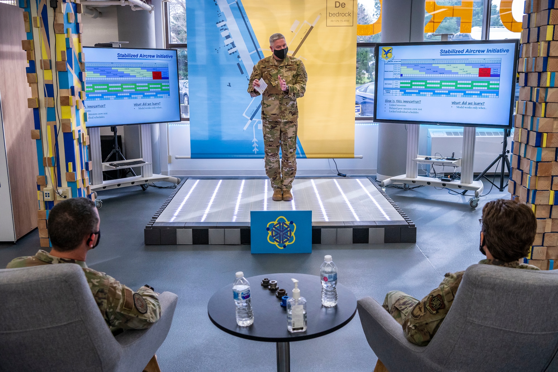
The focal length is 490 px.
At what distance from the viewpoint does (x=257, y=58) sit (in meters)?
6.36

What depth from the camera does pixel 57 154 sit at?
414 cm

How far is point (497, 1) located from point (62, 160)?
237 inches

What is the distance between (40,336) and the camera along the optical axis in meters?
1.59

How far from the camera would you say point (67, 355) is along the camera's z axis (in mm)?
1638

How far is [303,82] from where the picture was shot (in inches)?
191

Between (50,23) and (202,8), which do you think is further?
(202,8)

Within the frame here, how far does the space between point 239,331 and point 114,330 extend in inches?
19.7

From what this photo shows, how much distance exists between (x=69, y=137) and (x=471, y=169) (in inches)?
177

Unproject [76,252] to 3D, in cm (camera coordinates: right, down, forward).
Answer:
(-75, 25, 181)

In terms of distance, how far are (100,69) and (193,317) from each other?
12.2 ft

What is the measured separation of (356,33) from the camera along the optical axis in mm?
6211

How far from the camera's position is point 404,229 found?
14.5 feet

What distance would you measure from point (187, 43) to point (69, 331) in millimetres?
5424

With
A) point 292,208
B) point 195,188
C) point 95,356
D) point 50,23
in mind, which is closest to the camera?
point 95,356

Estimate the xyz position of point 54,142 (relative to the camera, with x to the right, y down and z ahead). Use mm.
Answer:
(-1894, -365, 4102)

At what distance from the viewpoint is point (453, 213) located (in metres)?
5.38

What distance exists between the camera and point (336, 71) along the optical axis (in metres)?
6.32

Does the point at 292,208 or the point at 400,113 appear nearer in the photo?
the point at 292,208

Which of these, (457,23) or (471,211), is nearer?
(471,211)

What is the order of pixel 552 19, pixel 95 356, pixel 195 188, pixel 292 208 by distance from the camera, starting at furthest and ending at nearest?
pixel 195 188, pixel 292 208, pixel 552 19, pixel 95 356

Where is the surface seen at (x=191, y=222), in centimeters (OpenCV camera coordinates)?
(-81, 34, 450)

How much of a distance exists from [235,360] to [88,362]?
107 centimetres
